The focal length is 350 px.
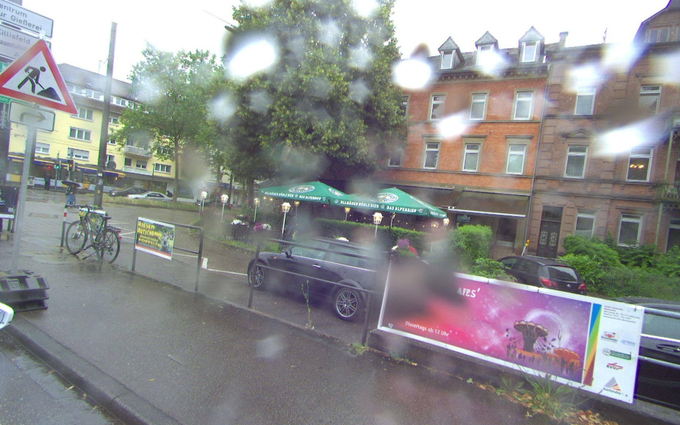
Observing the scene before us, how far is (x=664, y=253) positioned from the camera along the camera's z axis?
19029mm

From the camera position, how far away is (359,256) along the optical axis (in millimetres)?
8010

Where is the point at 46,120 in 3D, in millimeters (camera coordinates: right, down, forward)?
(-3412, -1134, 4046)

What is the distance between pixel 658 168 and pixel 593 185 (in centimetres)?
308

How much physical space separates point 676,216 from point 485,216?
32.1ft

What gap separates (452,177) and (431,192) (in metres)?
1.70

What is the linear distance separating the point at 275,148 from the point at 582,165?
1865 cm

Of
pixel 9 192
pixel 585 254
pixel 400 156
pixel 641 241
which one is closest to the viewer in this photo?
pixel 9 192

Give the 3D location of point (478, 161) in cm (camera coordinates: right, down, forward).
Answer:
(939, -401, 2398)

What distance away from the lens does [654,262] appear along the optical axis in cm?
1814

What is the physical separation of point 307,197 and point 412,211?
15.9 feet

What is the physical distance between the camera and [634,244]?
1923 centimetres

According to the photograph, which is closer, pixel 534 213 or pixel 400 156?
pixel 534 213

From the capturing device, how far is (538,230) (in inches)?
863

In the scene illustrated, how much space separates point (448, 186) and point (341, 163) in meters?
8.39

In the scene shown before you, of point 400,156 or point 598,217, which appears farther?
point 400,156

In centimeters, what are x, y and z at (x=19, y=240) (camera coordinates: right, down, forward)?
(-904, 49, 981)

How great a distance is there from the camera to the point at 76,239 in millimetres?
7608

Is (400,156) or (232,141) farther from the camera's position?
(400,156)

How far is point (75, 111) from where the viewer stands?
4.25m

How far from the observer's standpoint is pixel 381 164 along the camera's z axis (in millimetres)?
27282

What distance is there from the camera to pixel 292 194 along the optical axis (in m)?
15.8

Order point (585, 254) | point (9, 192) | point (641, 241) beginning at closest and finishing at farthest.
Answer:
1. point (9, 192)
2. point (585, 254)
3. point (641, 241)
